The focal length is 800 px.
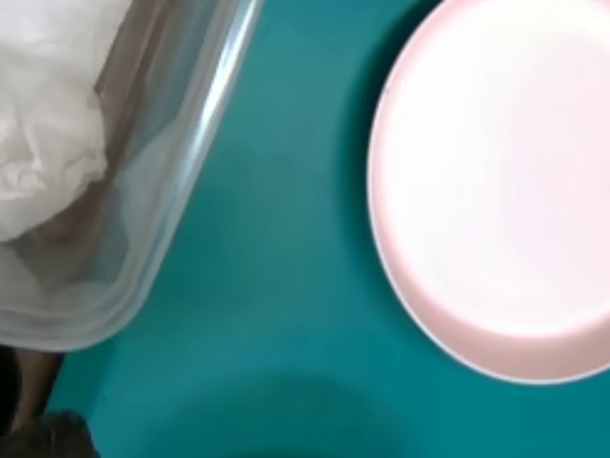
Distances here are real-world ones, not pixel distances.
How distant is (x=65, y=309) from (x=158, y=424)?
0.416 feet

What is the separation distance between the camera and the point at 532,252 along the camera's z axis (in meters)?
0.36

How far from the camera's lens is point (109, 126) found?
11.63 inches

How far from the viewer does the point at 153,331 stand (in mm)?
322

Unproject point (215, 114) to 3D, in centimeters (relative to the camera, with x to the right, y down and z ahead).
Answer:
(-2.2, -2.9, 21.2)

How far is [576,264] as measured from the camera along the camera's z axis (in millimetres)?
364

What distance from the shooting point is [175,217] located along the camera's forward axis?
0.21 metres

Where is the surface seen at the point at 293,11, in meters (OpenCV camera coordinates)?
(-0.004, -0.086, 0.320)

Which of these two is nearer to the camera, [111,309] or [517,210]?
[111,309]

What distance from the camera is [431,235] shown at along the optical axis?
1.123 ft

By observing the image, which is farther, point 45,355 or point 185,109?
point 45,355

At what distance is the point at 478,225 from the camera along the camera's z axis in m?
0.35

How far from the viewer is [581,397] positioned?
377mm

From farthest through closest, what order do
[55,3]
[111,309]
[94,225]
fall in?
[94,225]
[55,3]
[111,309]

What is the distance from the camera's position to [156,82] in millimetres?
294

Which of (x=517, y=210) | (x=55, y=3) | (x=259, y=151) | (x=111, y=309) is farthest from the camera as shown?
(x=517, y=210)

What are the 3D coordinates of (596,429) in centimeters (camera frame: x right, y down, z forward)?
(14.3, 10.0, 38.2)

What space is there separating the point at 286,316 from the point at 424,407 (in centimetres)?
7.7

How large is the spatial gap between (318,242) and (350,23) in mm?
90

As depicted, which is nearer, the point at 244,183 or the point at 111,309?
the point at 111,309

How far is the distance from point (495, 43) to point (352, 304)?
5.05 inches

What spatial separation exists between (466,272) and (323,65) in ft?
0.36

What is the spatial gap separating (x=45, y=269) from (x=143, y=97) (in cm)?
6.7
